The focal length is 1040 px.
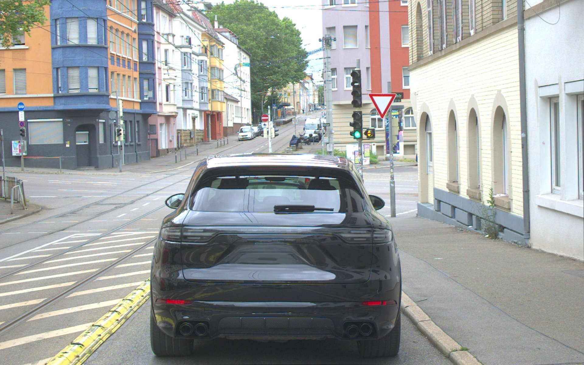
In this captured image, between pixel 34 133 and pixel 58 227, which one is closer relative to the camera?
pixel 58 227

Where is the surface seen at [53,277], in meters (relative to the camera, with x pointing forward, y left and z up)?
(15.19, 3.46, -1.43)

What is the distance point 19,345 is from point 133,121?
64.0 metres

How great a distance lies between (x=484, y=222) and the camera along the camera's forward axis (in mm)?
22106

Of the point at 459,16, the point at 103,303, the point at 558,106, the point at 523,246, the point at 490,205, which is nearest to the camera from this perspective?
the point at 103,303

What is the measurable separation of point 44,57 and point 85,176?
16.6 meters

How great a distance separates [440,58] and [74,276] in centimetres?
1477

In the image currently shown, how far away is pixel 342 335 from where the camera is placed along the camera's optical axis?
7.44m

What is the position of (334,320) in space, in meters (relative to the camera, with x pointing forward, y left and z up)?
(7.38, -0.31, -1.00)

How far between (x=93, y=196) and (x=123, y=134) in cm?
3493

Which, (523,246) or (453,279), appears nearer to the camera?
(453,279)

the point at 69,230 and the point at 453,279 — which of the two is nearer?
the point at 453,279

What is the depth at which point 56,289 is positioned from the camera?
45.1 ft

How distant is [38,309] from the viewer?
462 inches

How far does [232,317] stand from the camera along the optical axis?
738 cm

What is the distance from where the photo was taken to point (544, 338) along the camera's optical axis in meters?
8.79

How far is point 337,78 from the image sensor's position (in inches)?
2751

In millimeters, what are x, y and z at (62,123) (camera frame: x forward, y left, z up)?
(72395, 15804, 3796)

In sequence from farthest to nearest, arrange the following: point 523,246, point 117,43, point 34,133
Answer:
point 117,43, point 34,133, point 523,246

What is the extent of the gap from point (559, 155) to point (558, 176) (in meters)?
0.33

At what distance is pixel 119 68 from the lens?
77.6 m

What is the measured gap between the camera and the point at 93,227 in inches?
1087

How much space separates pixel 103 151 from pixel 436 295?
2489 inches
